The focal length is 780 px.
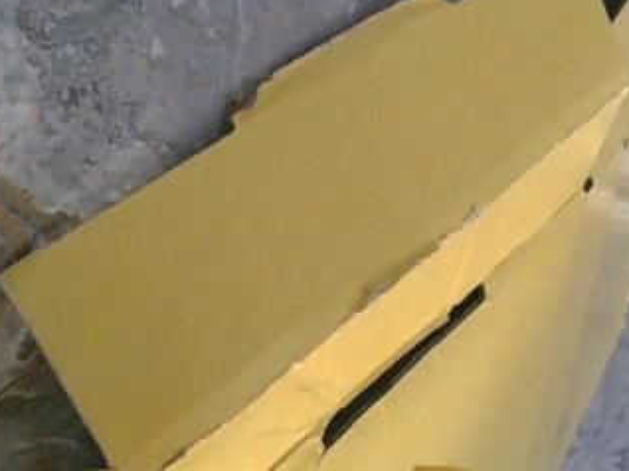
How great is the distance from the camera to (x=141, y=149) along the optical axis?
0.098 meters

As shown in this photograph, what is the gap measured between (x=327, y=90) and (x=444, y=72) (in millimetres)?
26

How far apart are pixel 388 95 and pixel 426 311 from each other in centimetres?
4.1

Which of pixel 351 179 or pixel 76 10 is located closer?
pixel 76 10

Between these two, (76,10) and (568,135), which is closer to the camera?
(76,10)

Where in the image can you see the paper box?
[360,240]

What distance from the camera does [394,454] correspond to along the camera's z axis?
173 millimetres

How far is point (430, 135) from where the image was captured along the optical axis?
127mm

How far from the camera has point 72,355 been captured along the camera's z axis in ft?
0.290

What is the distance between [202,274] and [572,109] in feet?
0.293

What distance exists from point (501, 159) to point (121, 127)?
72mm

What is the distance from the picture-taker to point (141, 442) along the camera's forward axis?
0.093 meters

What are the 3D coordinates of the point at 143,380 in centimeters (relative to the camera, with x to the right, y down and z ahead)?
(-2.1, 1.8, 9.3)

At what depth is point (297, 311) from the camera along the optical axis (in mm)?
107

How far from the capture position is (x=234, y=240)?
4.02 inches

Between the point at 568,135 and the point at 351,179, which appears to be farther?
the point at 568,135

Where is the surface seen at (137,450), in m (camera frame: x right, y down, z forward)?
(-0.021, 0.026, 0.092)

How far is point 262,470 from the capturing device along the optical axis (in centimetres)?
12.0
